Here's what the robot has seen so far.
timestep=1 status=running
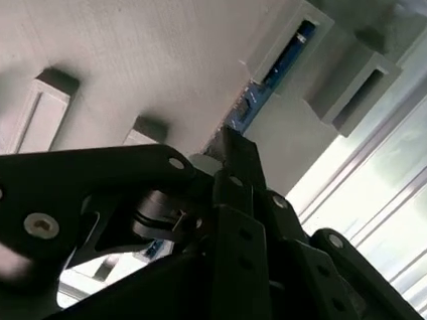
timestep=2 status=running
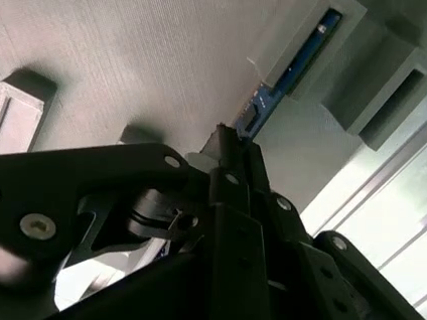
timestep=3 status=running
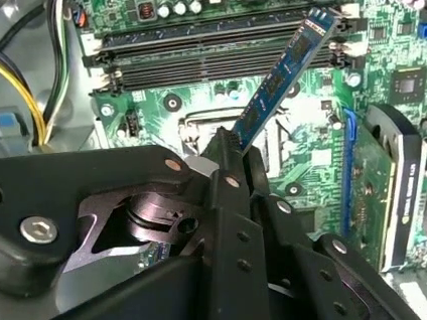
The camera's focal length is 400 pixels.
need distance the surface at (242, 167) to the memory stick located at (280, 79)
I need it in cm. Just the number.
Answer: 4.4
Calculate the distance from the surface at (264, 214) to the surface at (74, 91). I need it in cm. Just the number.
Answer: 19.1
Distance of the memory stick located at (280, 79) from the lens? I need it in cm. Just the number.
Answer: 16.4
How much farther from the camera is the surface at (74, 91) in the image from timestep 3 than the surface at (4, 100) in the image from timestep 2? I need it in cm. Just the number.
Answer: 12.1
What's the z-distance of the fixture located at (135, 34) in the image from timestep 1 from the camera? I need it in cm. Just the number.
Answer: 17.7
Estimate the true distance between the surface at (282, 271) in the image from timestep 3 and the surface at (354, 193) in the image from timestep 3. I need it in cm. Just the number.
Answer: 17.7
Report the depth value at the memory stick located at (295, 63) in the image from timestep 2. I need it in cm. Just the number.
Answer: 13.3
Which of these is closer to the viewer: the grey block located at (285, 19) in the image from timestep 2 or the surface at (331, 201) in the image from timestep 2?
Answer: grey block located at (285, 19) in the image from timestep 2
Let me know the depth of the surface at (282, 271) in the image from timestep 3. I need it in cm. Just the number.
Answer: 10.3
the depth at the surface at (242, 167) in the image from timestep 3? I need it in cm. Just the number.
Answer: 14.4
